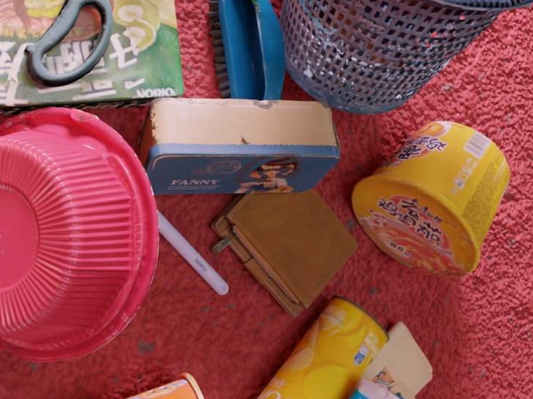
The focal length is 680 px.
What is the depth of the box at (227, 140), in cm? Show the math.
Opposite edges: (139, 146), (340, 146)
True span ~ 17.6 cm
Span in the image = 340 - 139 = 201 px
Depth = focal length * true span / span in the image = 680 * 17.6 / 201 = 59.5 cm
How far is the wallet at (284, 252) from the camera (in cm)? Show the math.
Opposite edges: (234, 197), (331, 278)
True span ~ 12.4 cm
Span in the image = sqrt((331 - 234)**2 + (278 - 197)**2) = 126 px
Depth = focal length * true span / span in the image = 680 * 12.4 / 126 = 66.9 cm
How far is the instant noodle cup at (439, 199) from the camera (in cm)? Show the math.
Opposite edges: (457, 123), (404, 264)
True span ~ 15.5 cm
Span in the image = sqrt((457 - 404)**2 + (264 - 123)**2) = 151 px
Depth = focal length * true span / span in the image = 680 * 15.5 / 151 = 69.8 cm
